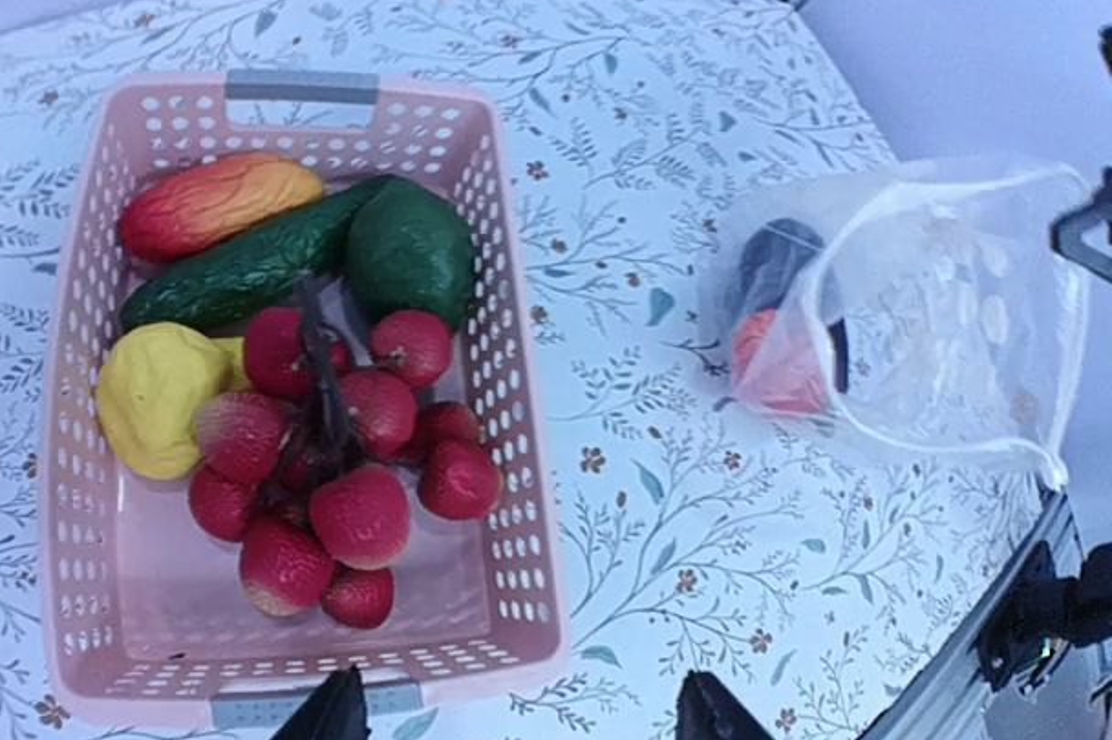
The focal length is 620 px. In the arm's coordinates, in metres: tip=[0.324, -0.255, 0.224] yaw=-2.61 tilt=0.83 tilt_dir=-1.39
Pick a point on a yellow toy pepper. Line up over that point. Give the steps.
Yellow toy pepper: at (152, 395)
Spot straight below the gripper: (377, 625)
Offset right in the picture ≈ -0.104 m
Offset up in the picture ≈ 0.087 m
Picture right, in the arm's axes = (cos(yaw), sin(yaw)) = (cos(-2.61), sin(-2.61)) = (-0.862, -0.507)
Picture up, in the arm's axes = (-sin(yaw), cos(yaw)) = (0.507, -0.862)
Move = offset right · picture right + offset up · picture up = -0.104 · (-0.862, -0.507) + 0.087 · (0.507, -0.862) = (0.134, -0.022) m
Target = tip + move = (0.324, -0.255) + (0.134, -0.022) = (0.458, -0.277) m
Length of the move = √(0.134² + (-0.022)²) = 0.136 m
Lined up already (within 0.02 m)? 0.136 ≥ 0.02, so no
